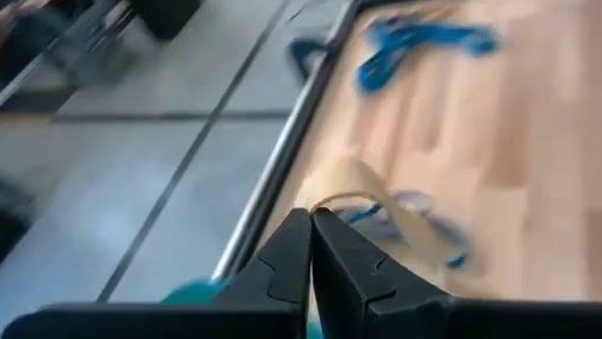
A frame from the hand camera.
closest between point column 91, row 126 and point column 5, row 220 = Point column 5, row 220.
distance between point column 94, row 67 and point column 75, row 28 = 0.35 m.
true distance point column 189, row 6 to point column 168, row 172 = 2.15 m.
